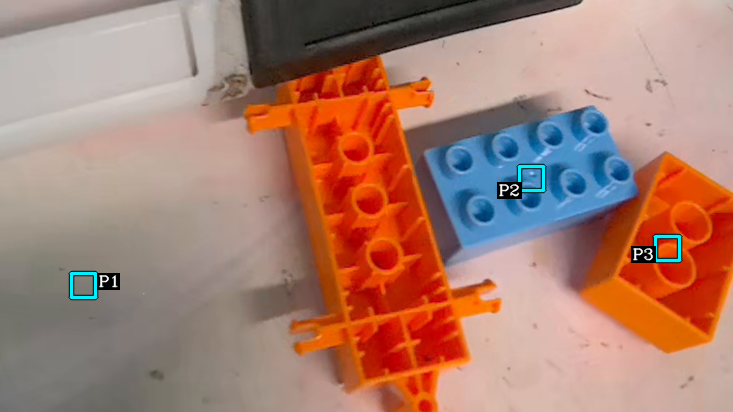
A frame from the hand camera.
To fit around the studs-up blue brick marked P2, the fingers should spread 3.4 cm.
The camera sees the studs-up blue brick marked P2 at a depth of 19.8 cm.
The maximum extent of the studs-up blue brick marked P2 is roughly 6.0 cm.
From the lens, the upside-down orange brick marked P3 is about 19.1 cm away.
